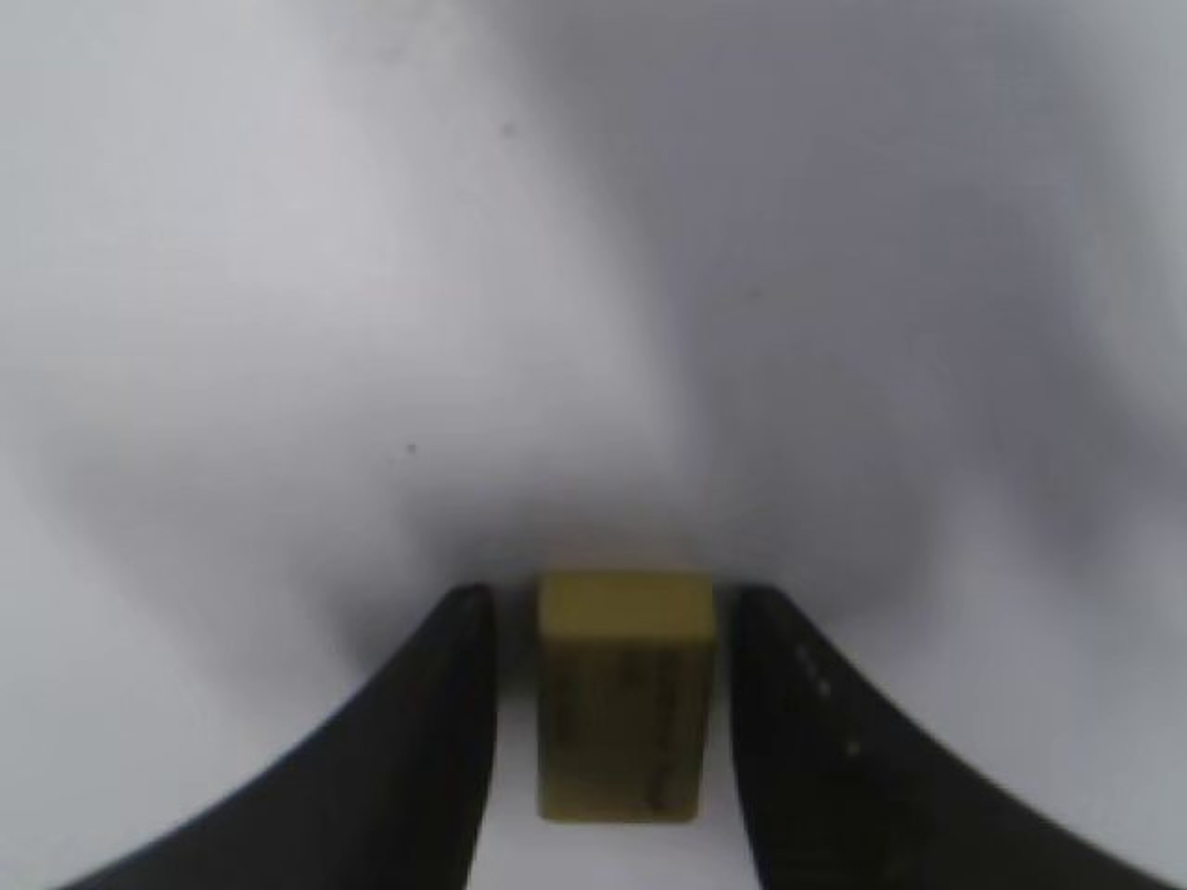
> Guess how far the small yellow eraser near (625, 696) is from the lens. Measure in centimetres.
11.2 centimetres
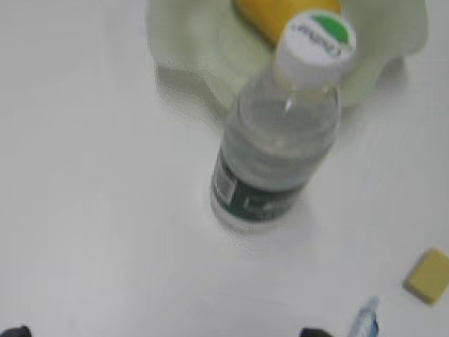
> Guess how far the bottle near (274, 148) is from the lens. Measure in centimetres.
26.9 centimetres
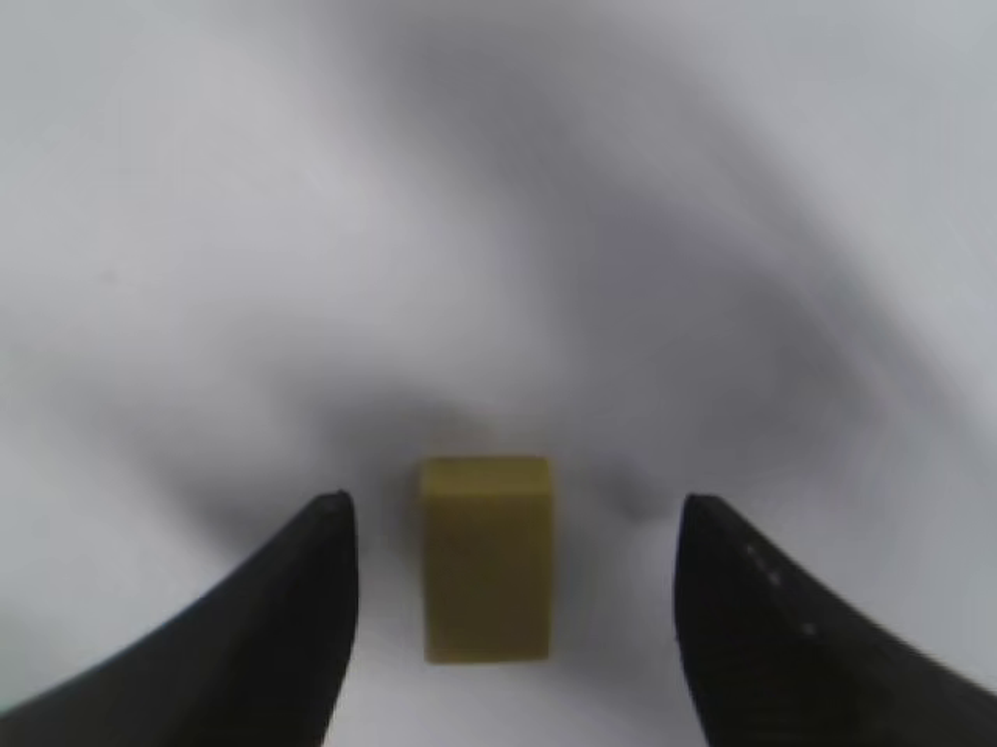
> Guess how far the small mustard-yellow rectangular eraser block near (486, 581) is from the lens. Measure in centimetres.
12.5 centimetres
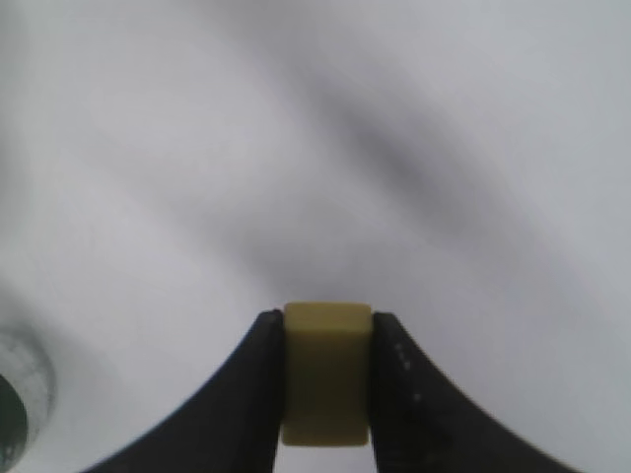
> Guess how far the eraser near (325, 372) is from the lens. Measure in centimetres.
10.9 centimetres
